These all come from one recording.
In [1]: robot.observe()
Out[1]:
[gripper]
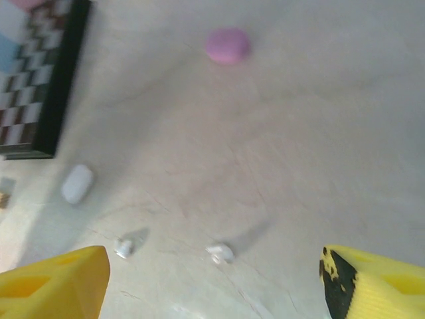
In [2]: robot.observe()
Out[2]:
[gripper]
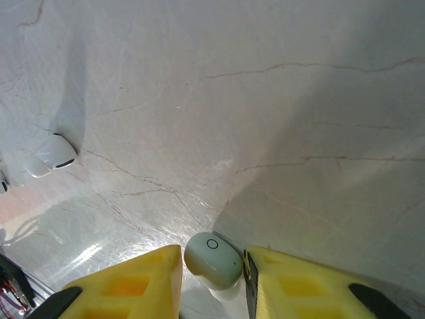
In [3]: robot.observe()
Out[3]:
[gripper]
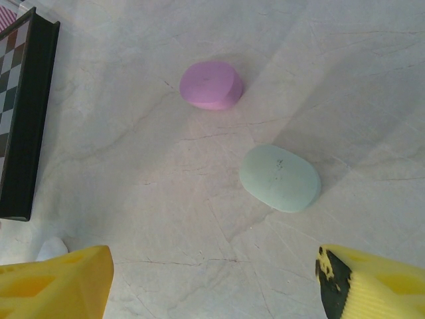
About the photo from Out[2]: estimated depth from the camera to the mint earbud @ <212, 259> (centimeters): 9.0
